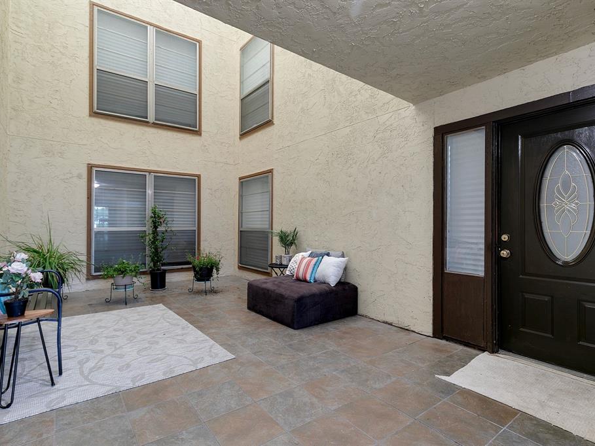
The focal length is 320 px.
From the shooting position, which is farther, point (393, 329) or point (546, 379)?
point (393, 329)

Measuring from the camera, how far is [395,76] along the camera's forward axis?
2.86 metres

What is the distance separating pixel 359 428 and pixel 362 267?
242 cm

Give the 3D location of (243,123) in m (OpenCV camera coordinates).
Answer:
(-1.16, -2.12, 6.83)

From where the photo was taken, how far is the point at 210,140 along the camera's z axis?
6721 mm

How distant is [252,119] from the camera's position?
6519 mm

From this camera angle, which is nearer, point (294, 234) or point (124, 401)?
point (124, 401)

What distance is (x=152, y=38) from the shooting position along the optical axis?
6036mm

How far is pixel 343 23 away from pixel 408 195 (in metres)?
2.05

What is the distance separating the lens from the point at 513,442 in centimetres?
175

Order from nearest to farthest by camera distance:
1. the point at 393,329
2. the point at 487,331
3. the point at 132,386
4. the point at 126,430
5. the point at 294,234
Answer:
1. the point at 126,430
2. the point at 132,386
3. the point at 487,331
4. the point at 393,329
5. the point at 294,234

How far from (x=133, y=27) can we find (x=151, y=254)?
13.7 ft

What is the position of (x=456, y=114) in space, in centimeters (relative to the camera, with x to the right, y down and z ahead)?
(157, -107, 320)

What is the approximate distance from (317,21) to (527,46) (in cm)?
162

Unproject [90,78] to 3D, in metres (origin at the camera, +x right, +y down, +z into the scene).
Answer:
(-3.57, -2.49, 5.48)

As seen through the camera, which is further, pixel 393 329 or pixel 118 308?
pixel 118 308

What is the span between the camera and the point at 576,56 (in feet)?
8.09

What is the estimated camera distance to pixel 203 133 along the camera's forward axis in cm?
664

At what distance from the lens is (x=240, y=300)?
4.81m

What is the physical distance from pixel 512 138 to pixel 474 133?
0.34m

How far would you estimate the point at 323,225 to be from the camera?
190 inches

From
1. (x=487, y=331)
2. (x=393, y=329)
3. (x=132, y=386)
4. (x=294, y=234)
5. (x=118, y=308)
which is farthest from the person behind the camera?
(x=294, y=234)

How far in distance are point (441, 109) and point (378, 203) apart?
122cm
